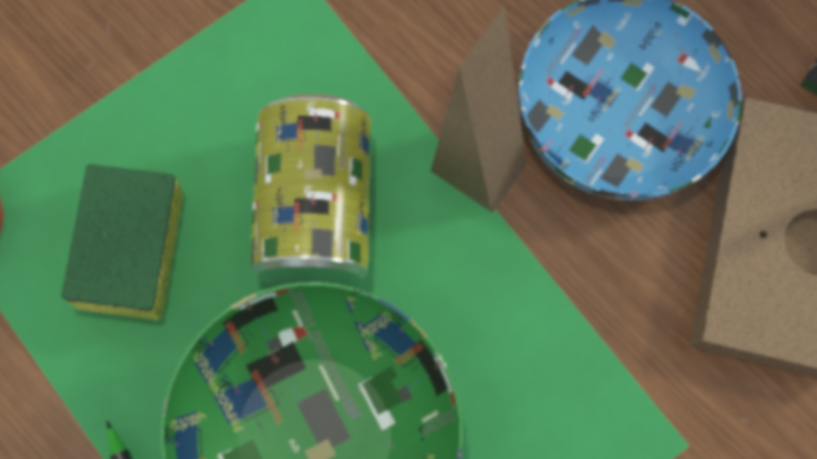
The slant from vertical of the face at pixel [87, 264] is 90°.
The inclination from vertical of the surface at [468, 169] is 0°.
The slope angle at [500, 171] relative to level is 73°.
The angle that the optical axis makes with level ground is 74°.
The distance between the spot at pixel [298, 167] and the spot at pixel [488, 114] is 4.7 inches.
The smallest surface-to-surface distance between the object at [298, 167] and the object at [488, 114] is 1.7 inches.
